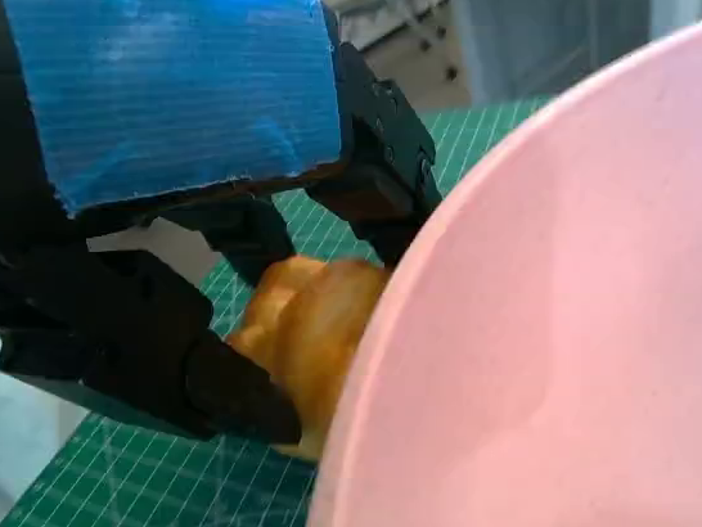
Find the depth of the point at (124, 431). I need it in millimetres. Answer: It's roughly 188 millimetres from the lens.
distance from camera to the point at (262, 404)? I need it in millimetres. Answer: 114 millimetres or so.
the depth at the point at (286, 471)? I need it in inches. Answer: Its depth is about 6.1 inches.
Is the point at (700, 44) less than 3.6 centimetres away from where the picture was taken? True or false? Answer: false
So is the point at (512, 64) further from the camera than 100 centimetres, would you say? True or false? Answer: true
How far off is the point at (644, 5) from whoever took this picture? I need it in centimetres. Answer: I'd estimate 118.8 centimetres.
